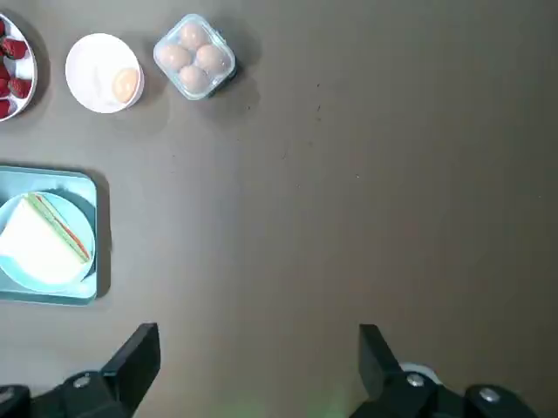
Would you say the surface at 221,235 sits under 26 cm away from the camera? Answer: No.
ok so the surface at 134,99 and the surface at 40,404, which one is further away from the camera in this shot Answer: The surface at 134,99 is the more distant one.
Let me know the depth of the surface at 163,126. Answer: Its depth is about 58.2 cm.
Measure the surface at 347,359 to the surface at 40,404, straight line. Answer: They're about 63.1 cm apart.
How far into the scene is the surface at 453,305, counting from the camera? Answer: It's roughly 62.3 cm from the lens.
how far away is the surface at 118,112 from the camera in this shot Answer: About 58.0 cm.
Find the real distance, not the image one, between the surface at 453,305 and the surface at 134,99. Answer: Around 67.1 cm.
